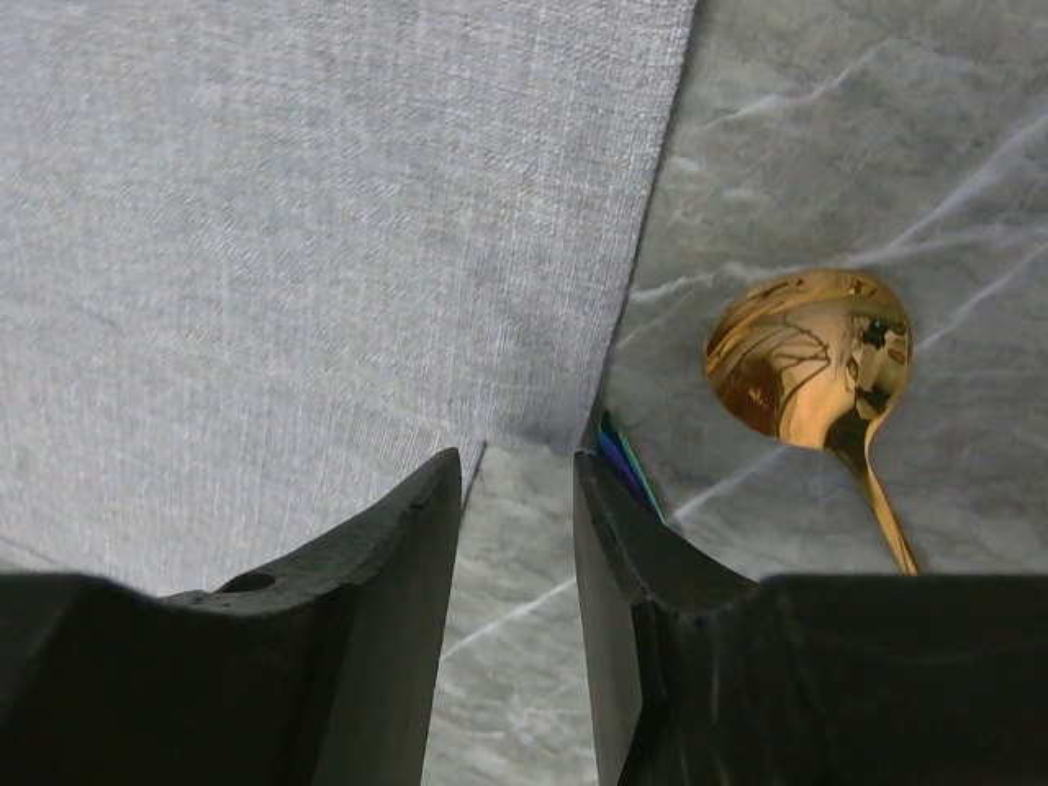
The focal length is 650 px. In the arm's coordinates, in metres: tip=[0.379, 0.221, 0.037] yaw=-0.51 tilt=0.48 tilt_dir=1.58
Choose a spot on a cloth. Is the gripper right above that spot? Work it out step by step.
Cloth: pixel (318, 238)
Spot straight below the gripper: (538, 423)
Offset right in the image ≈ -0.055 m
Offset up in the image ≈ 0.046 m
Image right, in the arm's axes = (cos(yaw), sin(yaw)) = (cos(-0.51), sin(-0.51)) = (0.873, -0.488)
Image up, in the arm's axes = (-sin(yaw), cos(yaw)) = (0.488, 0.873)
Move = offset right × image right + offset up × image up = -0.055 × (0.873, -0.488) + 0.046 × (0.488, 0.873) = (-0.026, 0.067) m
Goal = tip + move = (0.379, 0.221) + (-0.026, 0.067) = (0.353, 0.288) m
Length of the move = √((-0.026)² + 0.067²) = 0.072 m
Lined up (within 0.02 m)? 0.072 ≥ 0.02, so no
